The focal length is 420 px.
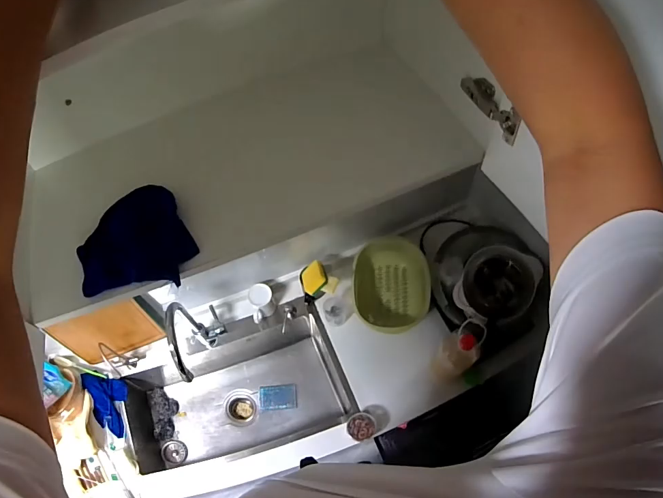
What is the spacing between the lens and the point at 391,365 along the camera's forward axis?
1290 millimetres

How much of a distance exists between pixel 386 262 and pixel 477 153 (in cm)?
86.5

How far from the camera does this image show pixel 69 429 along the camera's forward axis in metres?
1.062

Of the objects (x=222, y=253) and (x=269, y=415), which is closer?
(x=222, y=253)

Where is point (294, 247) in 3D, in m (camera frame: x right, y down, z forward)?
(-0.124, -0.003, 1.402)

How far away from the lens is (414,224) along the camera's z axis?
1.494 meters

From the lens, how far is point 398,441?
1.744 meters

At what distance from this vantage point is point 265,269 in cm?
142.3

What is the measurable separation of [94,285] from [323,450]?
2.912ft

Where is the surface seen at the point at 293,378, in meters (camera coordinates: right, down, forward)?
(-0.132, 0.489, 1.522)

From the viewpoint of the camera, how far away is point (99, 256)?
1.713 ft

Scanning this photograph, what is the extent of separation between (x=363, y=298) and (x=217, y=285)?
503mm

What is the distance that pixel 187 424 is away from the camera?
139.9 cm

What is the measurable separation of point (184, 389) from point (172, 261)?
1.164 meters

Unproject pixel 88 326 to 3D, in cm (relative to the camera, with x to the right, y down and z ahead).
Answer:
(-74.1, 26.0, 113.1)

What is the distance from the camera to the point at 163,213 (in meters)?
0.556

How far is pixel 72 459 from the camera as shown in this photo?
1086 millimetres

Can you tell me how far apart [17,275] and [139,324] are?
0.686 metres

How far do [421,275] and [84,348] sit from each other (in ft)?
3.732
